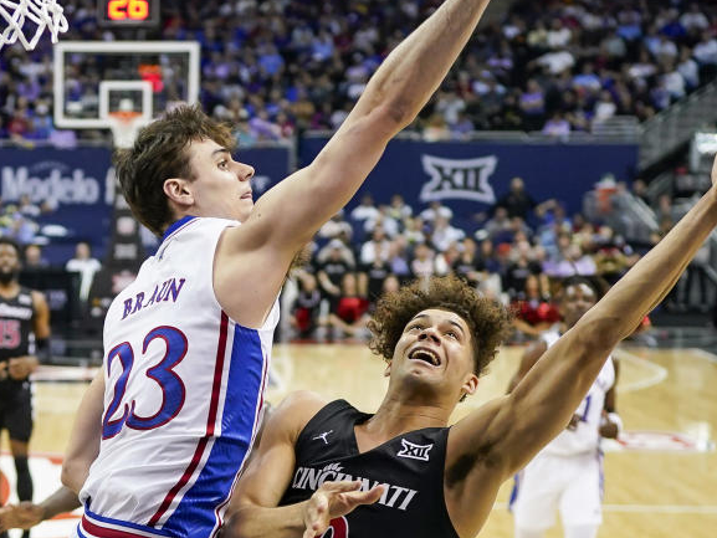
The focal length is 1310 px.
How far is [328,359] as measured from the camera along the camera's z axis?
16.4m

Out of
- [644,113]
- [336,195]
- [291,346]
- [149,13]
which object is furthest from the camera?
[644,113]

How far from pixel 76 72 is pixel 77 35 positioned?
5.53m

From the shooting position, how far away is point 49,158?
20.9 metres

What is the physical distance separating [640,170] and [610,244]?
3.57m

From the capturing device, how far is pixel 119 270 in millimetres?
16614

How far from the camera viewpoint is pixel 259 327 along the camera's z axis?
105 inches

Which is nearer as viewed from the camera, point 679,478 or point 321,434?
point 321,434

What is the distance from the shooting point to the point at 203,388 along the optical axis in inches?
104

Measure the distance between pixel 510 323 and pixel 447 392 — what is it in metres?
0.45

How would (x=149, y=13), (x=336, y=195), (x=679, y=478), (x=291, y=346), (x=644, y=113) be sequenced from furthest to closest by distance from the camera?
(x=644, y=113), (x=291, y=346), (x=149, y=13), (x=679, y=478), (x=336, y=195)

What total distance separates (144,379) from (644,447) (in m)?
9.33

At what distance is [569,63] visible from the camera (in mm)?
23769

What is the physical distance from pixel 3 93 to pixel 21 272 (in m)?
5.82

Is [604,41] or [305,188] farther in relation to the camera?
[604,41]

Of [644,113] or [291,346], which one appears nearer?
[291,346]

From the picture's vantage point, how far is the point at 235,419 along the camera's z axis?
266 centimetres

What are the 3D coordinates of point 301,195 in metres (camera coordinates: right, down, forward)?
(-0.11, -0.14, 2.55)

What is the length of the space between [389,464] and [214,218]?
654mm

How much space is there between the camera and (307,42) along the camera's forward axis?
24263mm

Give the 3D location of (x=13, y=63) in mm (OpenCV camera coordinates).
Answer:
(-6020, -3569, 23196)

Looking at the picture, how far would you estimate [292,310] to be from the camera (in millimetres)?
19015

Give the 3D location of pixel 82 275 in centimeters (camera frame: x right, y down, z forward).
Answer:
(-389, 9, 1861)
